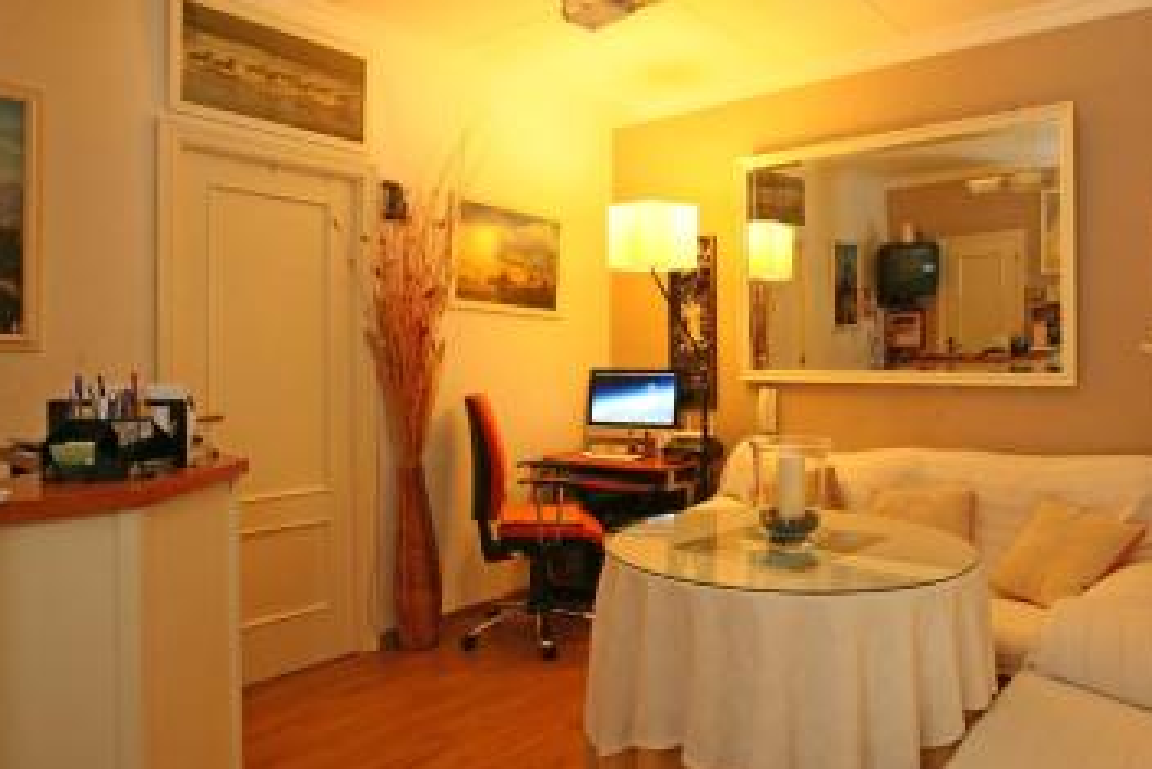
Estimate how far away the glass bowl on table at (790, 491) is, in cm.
212.5
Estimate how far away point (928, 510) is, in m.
3.066
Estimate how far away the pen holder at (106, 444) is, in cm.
144.5
